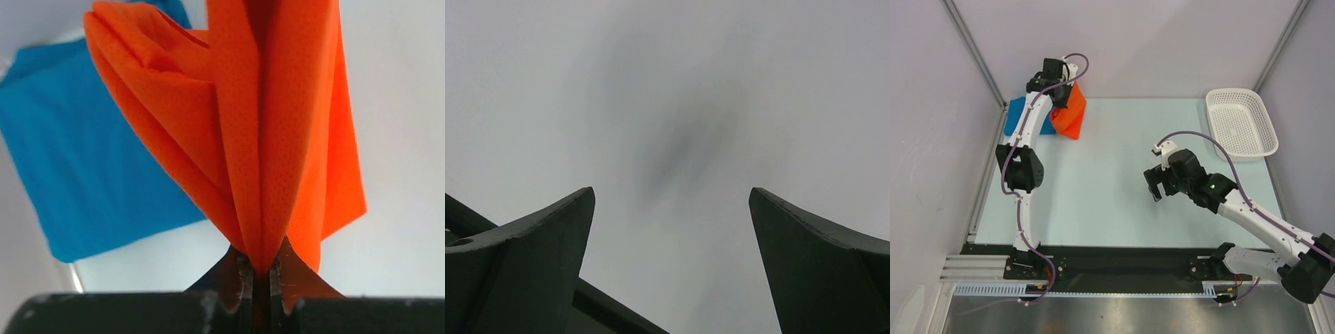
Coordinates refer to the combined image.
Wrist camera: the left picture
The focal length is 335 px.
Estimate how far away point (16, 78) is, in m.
0.355
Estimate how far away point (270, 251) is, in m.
0.103
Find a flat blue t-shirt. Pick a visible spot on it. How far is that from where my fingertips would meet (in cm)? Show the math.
Where the fingertips would meet: pixel (263, 235), depth ≈ 14.9 cm
Flat blue t-shirt: pixel (84, 176), depth ≈ 36.3 cm
Ahead = object depth - fingertip depth = 36.3 - 14.9 = 21.4 cm
Right of the fingertips ≈ -19.7 cm
Down from the fingertips ≈ -3.9 cm
Distance = √(ahead² + right² + down²) = √(21.4² + (-19.7)² + (-3.9)²) = 29.3 cm
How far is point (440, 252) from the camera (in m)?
0.302
